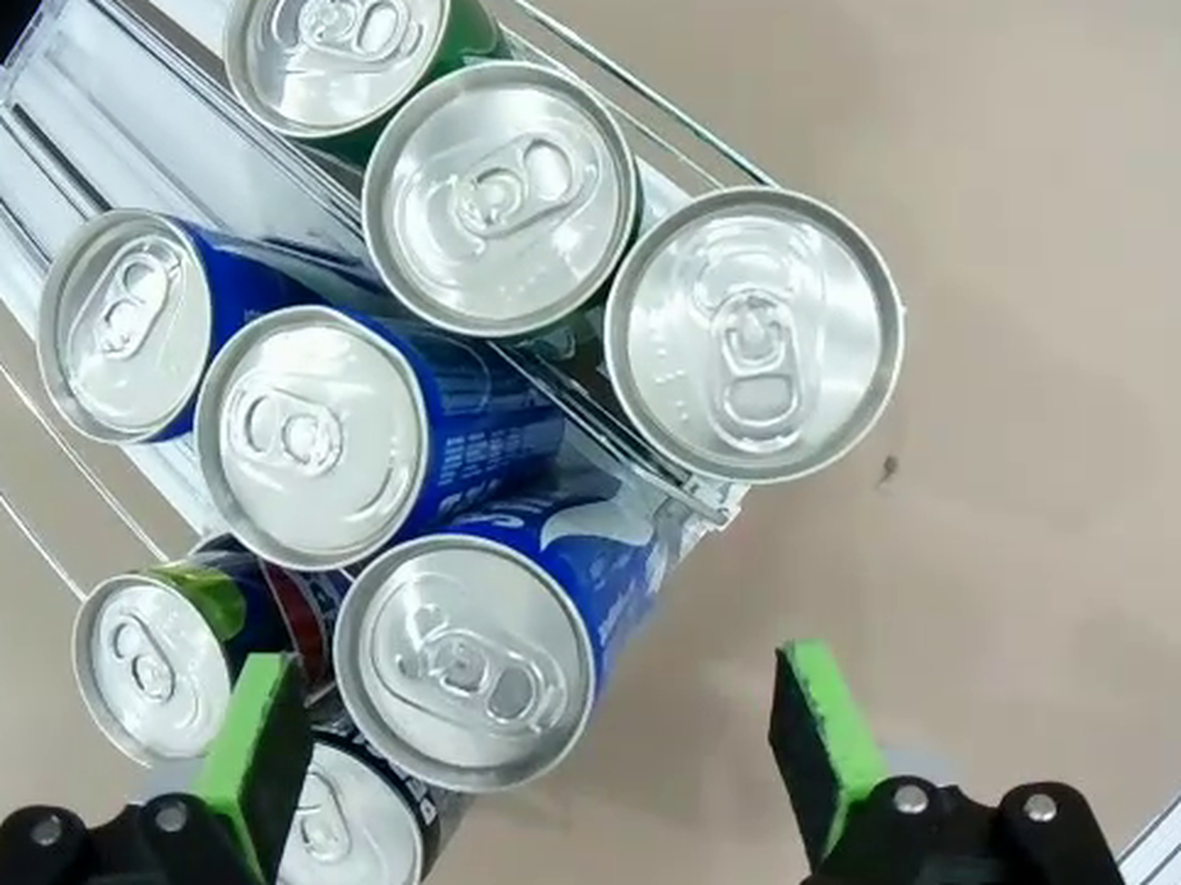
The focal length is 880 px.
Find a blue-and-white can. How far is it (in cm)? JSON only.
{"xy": [480, 634], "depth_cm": 16.1}
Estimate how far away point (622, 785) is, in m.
0.299
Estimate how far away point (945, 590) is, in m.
0.274
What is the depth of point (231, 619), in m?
0.200
